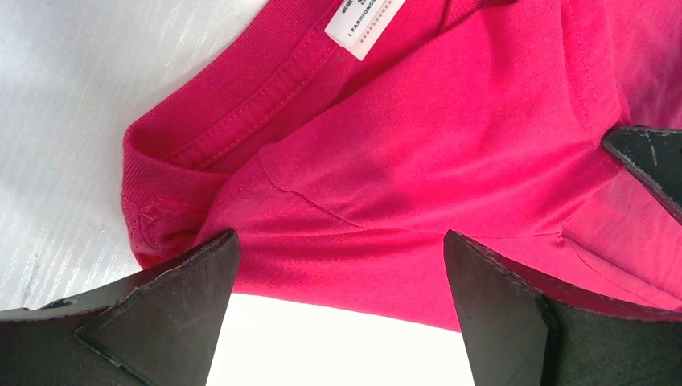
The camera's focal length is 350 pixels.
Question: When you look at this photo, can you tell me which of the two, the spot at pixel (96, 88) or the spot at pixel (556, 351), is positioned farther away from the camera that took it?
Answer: Measured from the camera, the farther of the spot at pixel (96, 88) and the spot at pixel (556, 351) is the spot at pixel (96, 88).

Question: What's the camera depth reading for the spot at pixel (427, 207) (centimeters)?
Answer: Along the camera's viewing axis, the spot at pixel (427, 207) is 18.2 centimetres out.

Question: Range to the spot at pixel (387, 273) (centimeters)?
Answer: The spot at pixel (387, 273) appears at a camera distance of 19.7 centimetres.

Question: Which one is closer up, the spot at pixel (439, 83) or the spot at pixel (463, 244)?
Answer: In the comparison between the spot at pixel (439, 83) and the spot at pixel (463, 244), the closer to the camera is the spot at pixel (463, 244).

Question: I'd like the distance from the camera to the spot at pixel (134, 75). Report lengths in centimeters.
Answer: The depth of the spot at pixel (134, 75) is 12.0 centimetres.

